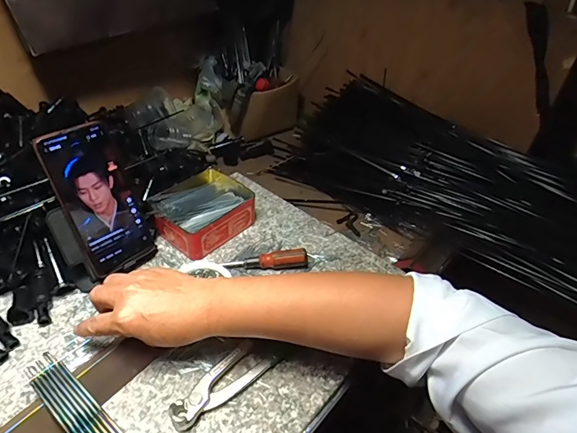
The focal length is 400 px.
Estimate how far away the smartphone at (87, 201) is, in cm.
45.3
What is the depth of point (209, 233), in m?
0.533
